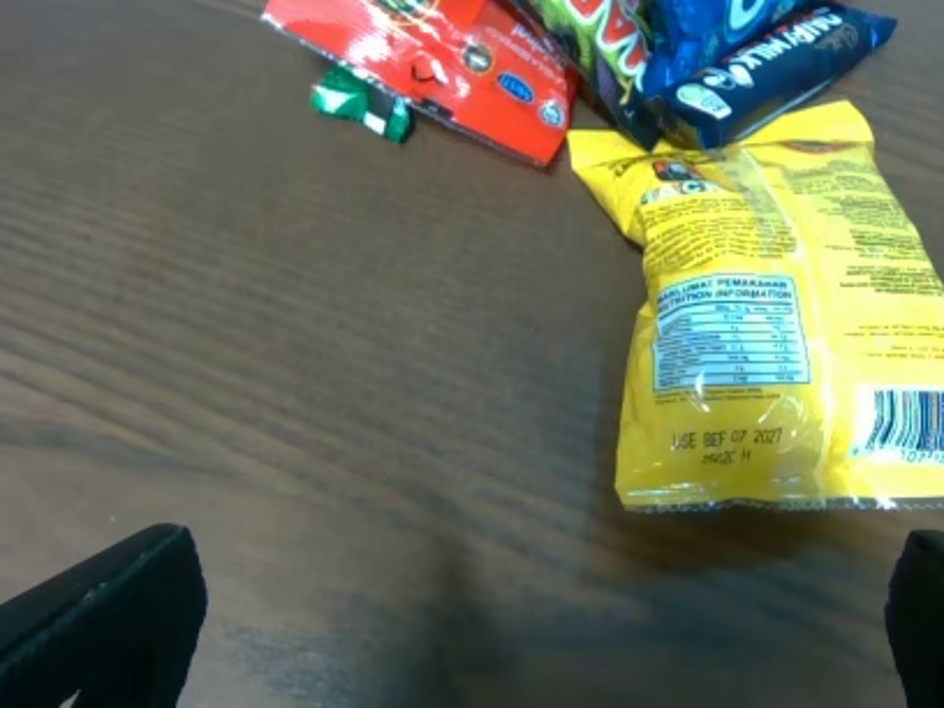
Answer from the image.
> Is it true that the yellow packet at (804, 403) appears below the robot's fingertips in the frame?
No.
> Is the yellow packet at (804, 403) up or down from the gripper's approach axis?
The gripper should go down.
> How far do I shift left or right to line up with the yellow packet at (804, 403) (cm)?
Looks like 6.8 centimetres right.
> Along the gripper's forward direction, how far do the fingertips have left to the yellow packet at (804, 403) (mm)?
The yellow packet at (804, 403) is 91 millimetres ahead.
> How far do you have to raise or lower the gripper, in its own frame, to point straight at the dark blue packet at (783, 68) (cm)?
It's 2.6 centimetres up.
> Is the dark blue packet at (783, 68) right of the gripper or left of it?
For the dark blue packet at (783, 68), it's right.
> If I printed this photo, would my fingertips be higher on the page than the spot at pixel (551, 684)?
Yes.
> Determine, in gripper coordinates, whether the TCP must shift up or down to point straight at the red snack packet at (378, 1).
Shift up.
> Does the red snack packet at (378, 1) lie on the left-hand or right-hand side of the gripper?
My answer: left.
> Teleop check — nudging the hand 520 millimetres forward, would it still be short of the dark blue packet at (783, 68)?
no
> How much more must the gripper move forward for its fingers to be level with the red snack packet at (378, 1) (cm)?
21.2 centimetres or so.
